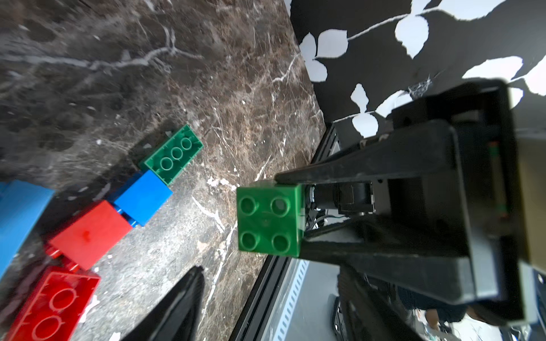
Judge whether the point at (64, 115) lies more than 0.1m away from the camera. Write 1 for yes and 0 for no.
1
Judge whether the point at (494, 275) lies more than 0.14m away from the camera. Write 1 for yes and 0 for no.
0
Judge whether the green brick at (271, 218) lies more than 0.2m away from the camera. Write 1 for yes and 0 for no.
0
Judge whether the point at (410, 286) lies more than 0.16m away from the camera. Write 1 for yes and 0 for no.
0
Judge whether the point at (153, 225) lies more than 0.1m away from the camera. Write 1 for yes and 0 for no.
1
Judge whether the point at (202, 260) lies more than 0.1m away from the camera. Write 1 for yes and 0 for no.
1
